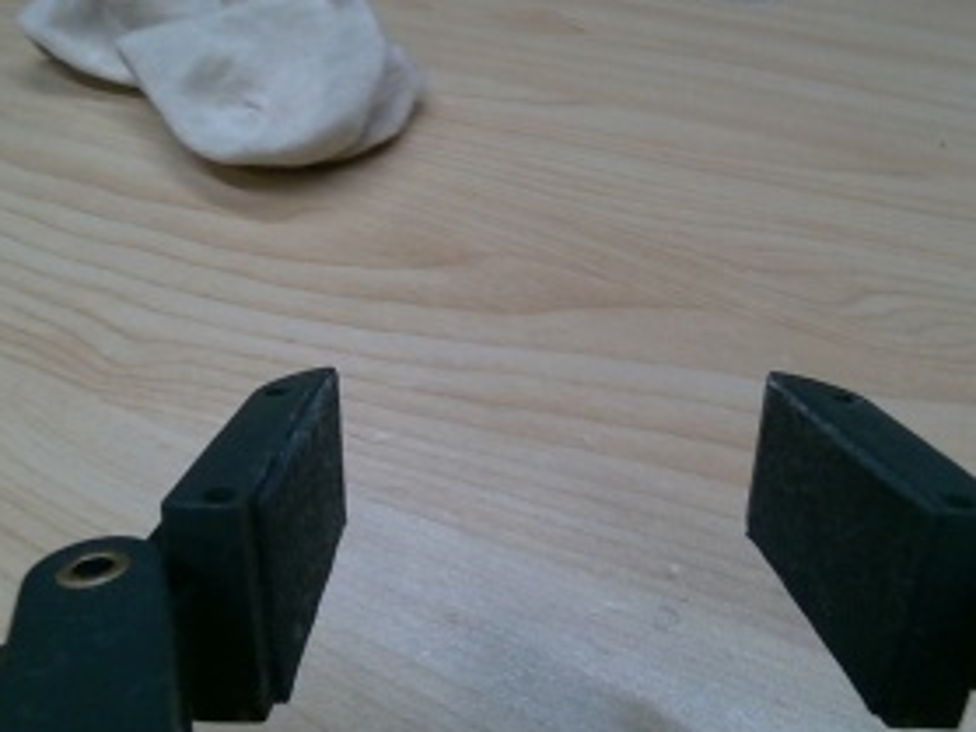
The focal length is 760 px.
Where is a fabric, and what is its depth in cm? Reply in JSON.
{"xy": [271, 75], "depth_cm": 23.7}
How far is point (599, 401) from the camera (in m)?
0.17
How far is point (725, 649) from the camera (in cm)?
13.0
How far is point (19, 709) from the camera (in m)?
0.05
